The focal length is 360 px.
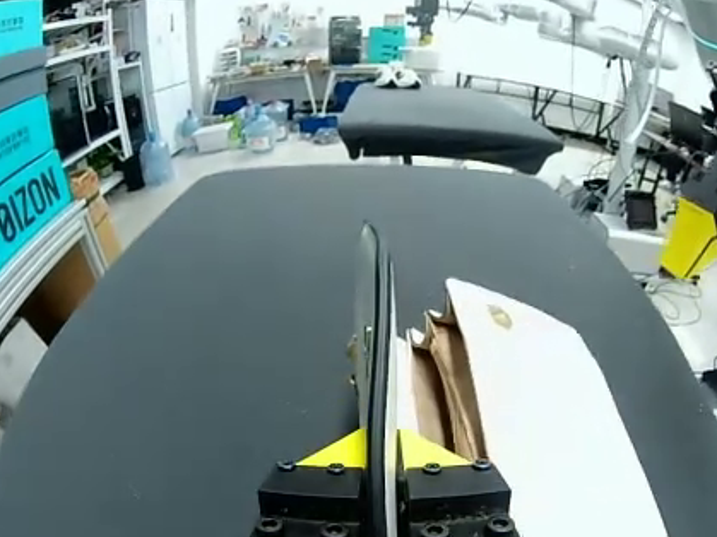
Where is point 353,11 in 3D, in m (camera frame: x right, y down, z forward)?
(-0.130, -3.287, 3.761)

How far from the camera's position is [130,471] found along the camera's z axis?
0.661 feet

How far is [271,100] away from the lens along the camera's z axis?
420.1 cm

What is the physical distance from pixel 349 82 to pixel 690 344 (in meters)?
4.137

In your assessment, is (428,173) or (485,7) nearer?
(428,173)

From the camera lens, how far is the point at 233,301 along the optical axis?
14.29 inches

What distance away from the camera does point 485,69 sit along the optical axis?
396.1 centimetres

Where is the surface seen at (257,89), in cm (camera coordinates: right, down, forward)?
(-131.8, -231.7, 415.0)

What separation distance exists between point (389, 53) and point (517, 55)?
1679 mm

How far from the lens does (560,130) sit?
4.237 metres

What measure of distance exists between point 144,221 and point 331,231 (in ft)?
8.296

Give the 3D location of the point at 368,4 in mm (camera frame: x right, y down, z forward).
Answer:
(58, -3364, 3695)

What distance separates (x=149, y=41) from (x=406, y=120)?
3.407m

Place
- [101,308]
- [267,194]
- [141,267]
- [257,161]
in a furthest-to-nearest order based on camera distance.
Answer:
[257,161]
[267,194]
[141,267]
[101,308]

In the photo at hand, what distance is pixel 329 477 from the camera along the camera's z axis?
0.080 meters

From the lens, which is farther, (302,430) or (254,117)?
(254,117)

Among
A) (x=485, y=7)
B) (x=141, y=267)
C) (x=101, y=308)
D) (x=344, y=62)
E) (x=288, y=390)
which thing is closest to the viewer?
(x=288, y=390)

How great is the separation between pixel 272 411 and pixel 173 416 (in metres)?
0.085

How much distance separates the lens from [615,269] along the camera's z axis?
0.396m

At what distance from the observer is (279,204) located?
0.559m

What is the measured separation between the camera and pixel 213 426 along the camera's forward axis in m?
0.240

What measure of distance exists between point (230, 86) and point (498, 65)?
11.323 feet

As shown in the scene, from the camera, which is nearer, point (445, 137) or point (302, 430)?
point (302, 430)
